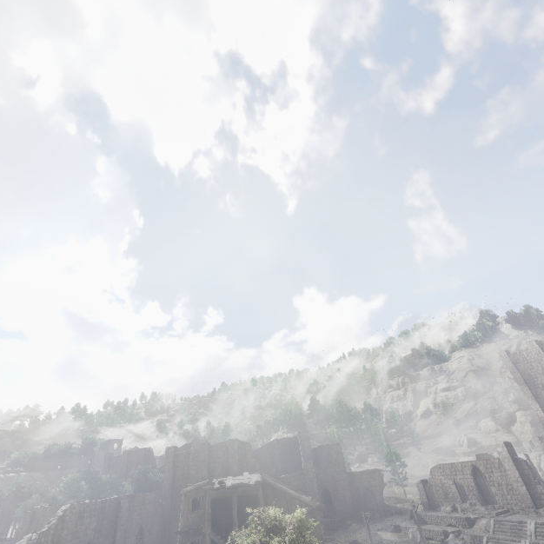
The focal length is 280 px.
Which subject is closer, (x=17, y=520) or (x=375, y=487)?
(x=375, y=487)

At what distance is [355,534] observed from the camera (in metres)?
35.9

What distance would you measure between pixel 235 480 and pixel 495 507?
30.7m

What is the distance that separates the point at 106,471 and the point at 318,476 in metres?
47.3

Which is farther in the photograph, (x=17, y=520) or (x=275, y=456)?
(x=17, y=520)

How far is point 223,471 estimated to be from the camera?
123 feet

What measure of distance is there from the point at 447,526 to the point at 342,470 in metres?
16.8

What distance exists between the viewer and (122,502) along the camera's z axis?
1135 inches

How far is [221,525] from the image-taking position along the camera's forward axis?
24632mm

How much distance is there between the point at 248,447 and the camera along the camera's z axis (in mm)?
38753

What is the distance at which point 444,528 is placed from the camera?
3187 centimetres

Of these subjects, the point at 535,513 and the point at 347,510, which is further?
the point at 347,510

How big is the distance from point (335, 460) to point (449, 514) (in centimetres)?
1792

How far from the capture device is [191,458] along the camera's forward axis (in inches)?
1537

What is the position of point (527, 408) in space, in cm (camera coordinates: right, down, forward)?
(5668, 3066, 6100)

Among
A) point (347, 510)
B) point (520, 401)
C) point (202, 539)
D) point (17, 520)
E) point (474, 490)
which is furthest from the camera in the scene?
point (520, 401)

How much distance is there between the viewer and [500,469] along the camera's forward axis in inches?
1240

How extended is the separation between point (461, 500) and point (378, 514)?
48.3ft

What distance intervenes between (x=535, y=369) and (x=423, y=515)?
30057mm

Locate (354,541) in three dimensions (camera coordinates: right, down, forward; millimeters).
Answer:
(10269, 33492, 33859)

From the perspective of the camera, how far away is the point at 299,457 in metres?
45.0

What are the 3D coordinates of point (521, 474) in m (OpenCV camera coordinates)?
(27.14, 22.07, 29.73)

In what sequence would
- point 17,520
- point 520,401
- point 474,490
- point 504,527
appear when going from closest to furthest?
point 504,527, point 474,490, point 17,520, point 520,401
